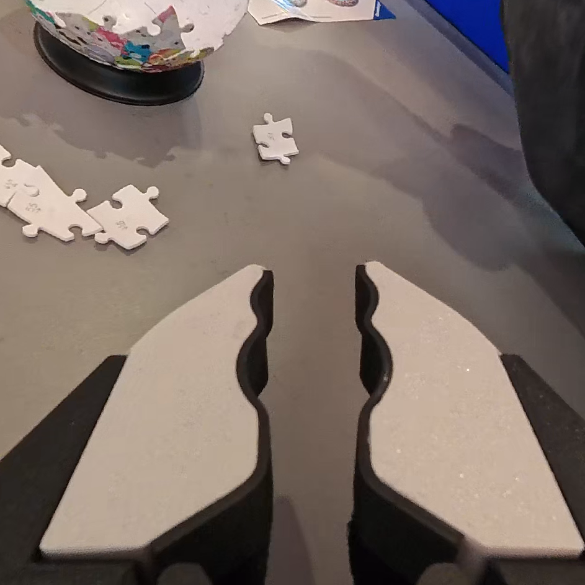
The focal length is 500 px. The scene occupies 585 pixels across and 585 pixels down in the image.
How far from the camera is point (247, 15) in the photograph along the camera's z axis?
368mm

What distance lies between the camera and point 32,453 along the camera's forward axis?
76 millimetres

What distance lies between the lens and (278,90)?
0.332 metres

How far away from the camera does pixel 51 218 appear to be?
0.226 metres

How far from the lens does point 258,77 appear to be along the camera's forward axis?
13.04 inches

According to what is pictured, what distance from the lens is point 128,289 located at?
222 mm

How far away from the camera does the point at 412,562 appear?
0.069m

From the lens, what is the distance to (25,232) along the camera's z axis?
21.7 cm

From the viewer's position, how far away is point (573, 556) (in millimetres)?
59
